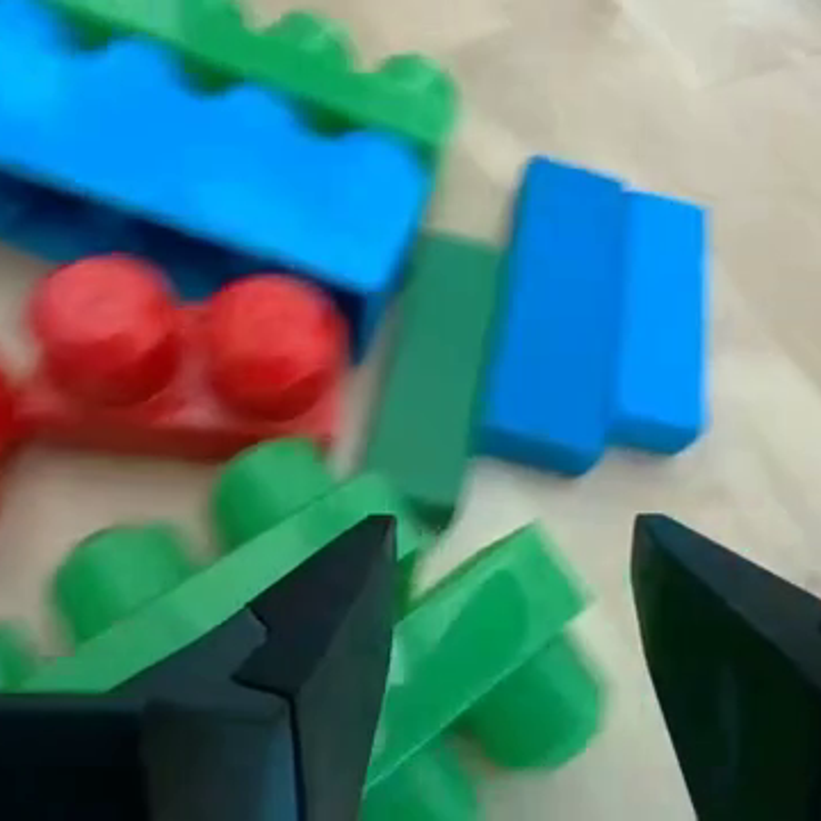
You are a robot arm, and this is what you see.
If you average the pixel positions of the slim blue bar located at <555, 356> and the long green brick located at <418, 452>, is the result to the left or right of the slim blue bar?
Left
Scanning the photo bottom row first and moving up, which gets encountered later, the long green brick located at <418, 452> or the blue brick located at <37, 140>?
The blue brick
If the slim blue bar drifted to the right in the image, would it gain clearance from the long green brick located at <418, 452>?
Yes
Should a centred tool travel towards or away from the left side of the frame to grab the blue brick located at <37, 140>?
Towards
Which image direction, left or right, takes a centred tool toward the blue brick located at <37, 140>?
Left
